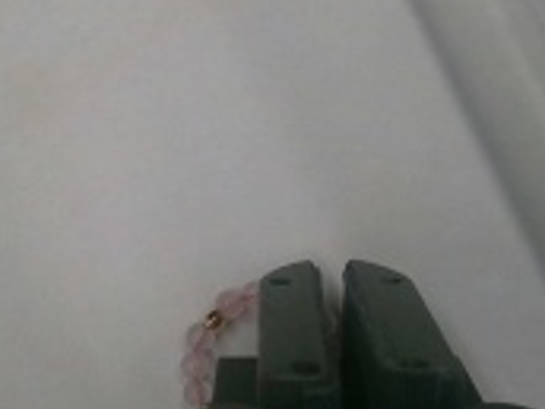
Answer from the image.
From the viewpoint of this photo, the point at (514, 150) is 11.6 cm away.
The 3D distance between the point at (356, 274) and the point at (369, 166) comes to 2.7 cm.
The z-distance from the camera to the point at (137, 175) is 11.4 cm.
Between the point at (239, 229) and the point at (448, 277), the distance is 3.5 cm.
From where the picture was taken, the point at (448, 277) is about 11.2 cm away.
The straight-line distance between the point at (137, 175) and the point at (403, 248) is 4.5 cm.
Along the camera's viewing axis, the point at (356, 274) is 9.3 cm out.
